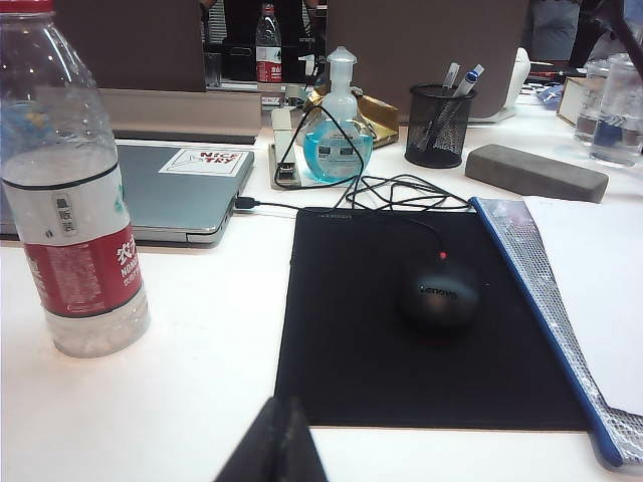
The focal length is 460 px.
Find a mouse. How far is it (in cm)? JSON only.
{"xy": [438, 290], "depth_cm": 34.0}
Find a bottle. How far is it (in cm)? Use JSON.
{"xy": [58, 170], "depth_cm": 24.8}
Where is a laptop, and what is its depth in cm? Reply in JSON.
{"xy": [182, 188], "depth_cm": 50.6}
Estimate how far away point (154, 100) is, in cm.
75.4
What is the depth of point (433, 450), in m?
0.258
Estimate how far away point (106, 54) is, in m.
0.758
